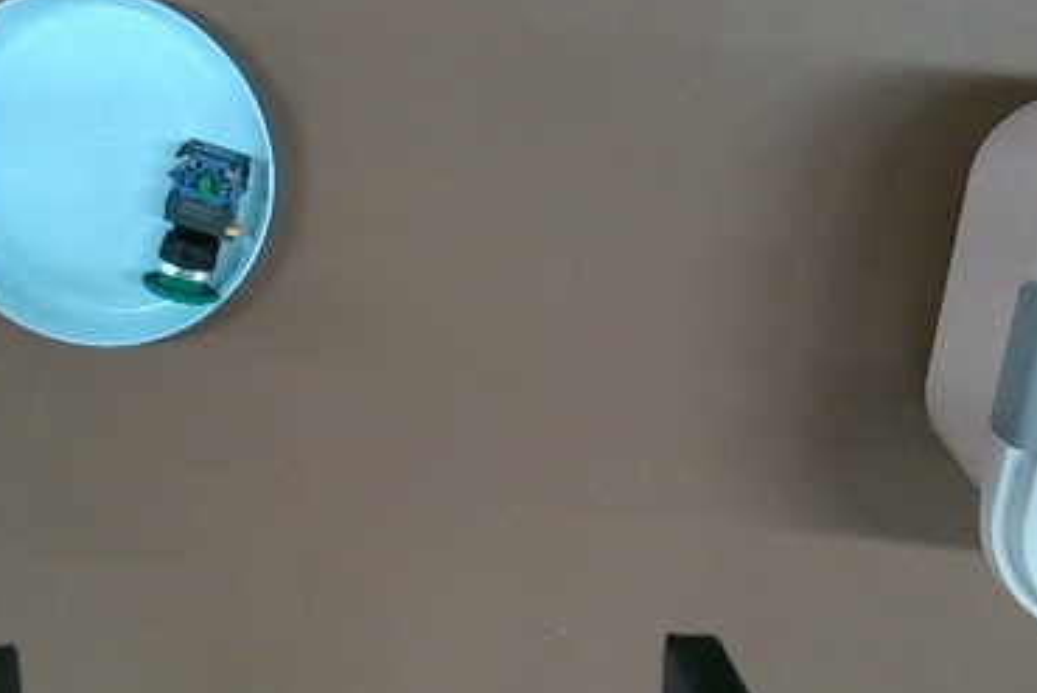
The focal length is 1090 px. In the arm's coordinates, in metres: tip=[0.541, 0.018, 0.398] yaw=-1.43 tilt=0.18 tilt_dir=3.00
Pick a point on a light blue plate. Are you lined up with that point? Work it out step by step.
Light blue plate: at (57, 110)
Where the gripper would land: (436, 163)
Gap right in the picture ≈ -0.193 m
Gap up in the picture ≈ 0.029 m
Picture right, in the arm's axes = (cos(yaw), sin(yaw)) = (cos(-1.43), sin(-1.43)) = (0.140, -0.990)
Picture up, in the arm's axes = (-sin(yaw), cos(yaw)) = (0.990, 0.140)
Move = gap right * picture right + gap up * picture up = -0.193 * (0.140, -0.990) + 0.029 * (0.990, 0.140) = (0.002, 0.195) m
Goal = tip + move = (0.541, 0.018) + (0.002, 0.195) = (0.543, 0.213) m
Distance to move = sqrt(0.002^2 + 0.195^2) = 0.195 m
Lined up (within 0.02 m)? 0.195 >= 0.02, so no
